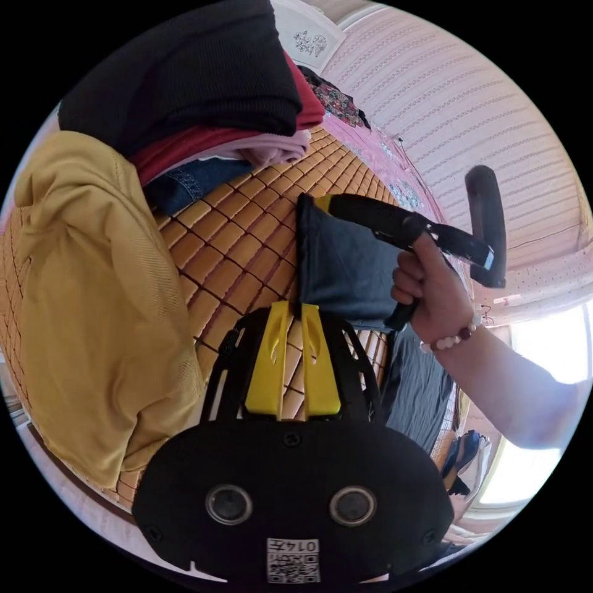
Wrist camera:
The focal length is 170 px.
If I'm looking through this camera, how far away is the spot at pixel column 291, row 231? It's roughly 20.6 centimeters from the lens.
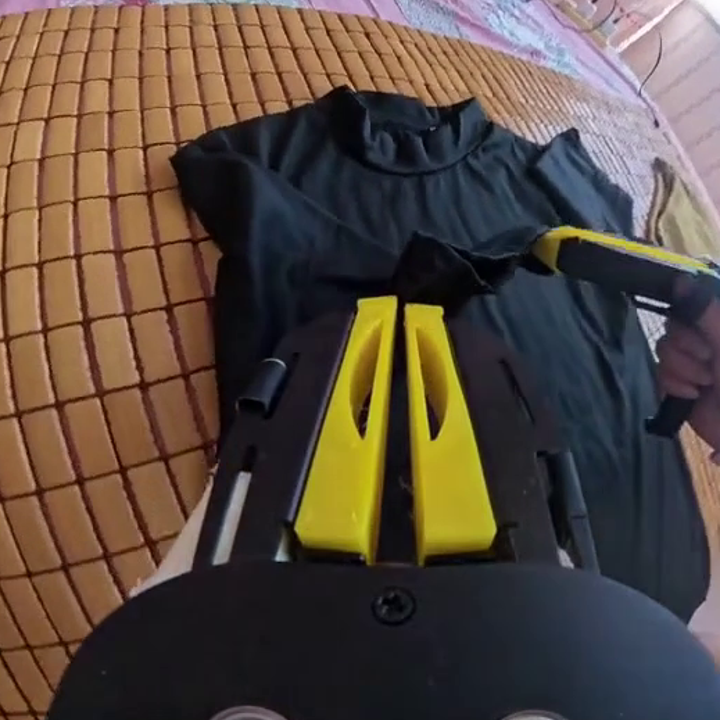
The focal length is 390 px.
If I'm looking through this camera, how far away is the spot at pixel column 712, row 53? It's roughly 76.5 centimeters from the lens.
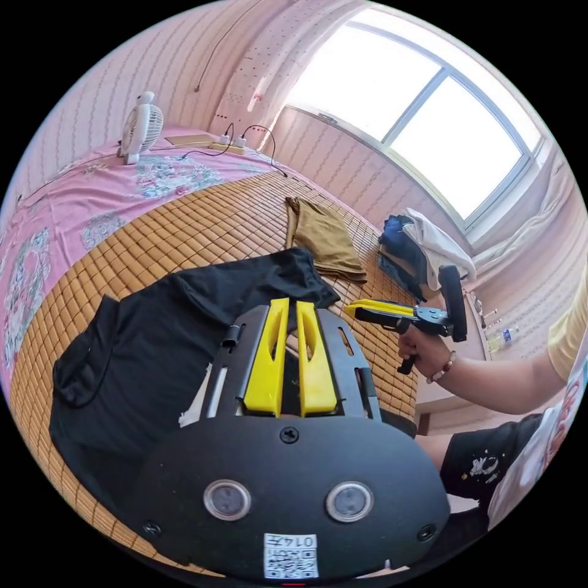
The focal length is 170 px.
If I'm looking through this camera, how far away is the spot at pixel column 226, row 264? It's roughly 30.7 centimeters from the lens.
